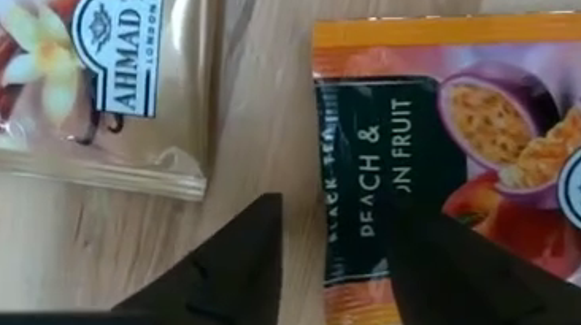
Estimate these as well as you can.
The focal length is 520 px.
After a top-bottom mirror of this image, would the red-orange tea sachet at (x=527, y=160) sit in the right or left half?
Right
Always grabbing the rightmost remaining item in view, which of the red-orange tea sachet at (x=527, y=160) or the pale sachet at (x=35, y=11) gets picked second?
The pale sachet
To drag a selection box from the center of the red-orange tea sachet at (x=527, y=160) to the center of the pale sachet at (x=35, y=11) in top-origin pixel coordinates, would the y displacement be negative or positive?
Negative
